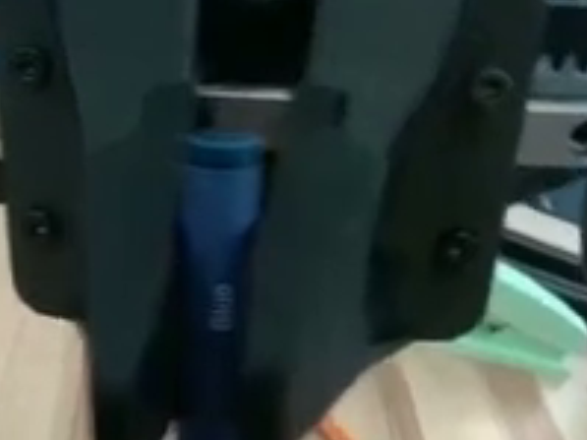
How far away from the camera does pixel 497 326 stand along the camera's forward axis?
55.4 cm

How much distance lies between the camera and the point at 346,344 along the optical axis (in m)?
0.11

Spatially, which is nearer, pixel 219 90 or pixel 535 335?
pixel 219 90

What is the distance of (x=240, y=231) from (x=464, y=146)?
0.176 ft

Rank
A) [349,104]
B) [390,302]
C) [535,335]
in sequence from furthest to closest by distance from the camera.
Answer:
[535,335] > [390,302] > [349,104]

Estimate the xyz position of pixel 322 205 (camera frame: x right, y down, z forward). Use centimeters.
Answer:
(0.3, -0.1, 9.8)

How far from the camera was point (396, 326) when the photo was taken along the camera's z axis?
0.467ft

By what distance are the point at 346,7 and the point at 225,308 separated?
52 mm

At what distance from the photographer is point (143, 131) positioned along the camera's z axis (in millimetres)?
104

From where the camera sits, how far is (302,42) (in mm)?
155

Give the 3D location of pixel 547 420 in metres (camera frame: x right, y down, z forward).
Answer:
(0.134, 0.108, 0.523)

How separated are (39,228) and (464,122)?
61 millimetres

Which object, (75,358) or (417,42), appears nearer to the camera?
(417,42)

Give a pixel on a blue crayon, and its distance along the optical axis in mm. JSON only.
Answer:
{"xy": [207, 358], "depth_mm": 88}

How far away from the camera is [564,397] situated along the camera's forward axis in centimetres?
55.6

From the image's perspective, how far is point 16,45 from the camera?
124 mm

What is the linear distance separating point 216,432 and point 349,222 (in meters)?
0.03

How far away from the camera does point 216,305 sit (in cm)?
8.9
